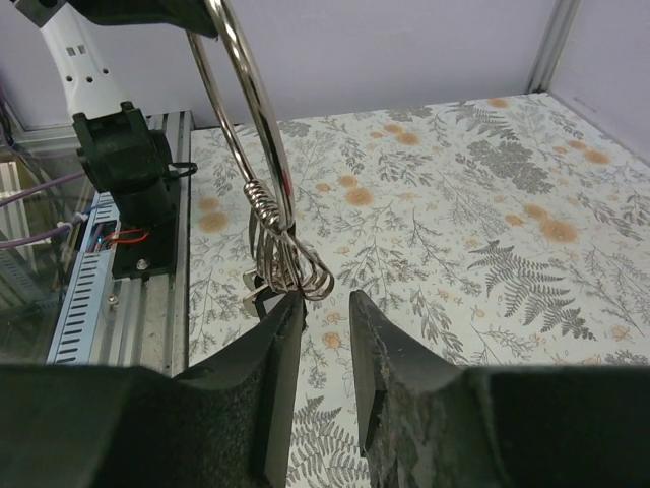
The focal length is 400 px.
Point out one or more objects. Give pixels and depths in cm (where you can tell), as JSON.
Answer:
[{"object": "keyring", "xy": [266, 201]}, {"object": "white arm link", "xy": [76, 52], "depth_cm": 38.7}]

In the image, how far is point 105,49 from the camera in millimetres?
643

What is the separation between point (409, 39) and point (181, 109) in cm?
44.5

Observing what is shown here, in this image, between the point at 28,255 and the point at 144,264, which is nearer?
the point at 144,264

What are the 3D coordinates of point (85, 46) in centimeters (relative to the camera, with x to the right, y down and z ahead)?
(-24.1, -20.1, 39.0)

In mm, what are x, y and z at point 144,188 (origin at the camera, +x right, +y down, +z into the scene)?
(-215, -70, 463)

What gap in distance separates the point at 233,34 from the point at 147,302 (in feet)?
1.296

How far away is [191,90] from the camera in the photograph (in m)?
0.721

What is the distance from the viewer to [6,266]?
483 mm

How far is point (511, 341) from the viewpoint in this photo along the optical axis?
1.307 feet

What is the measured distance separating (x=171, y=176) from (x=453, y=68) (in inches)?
23.05

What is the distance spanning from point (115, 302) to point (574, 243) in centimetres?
55.1

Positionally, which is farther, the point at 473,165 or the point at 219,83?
the point at 219,83

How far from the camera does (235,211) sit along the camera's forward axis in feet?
1.763

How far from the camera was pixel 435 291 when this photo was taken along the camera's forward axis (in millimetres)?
444

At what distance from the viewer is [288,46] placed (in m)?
0.696

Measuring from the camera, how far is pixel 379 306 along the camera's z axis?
1.406 feet

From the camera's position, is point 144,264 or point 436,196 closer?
point 144,264
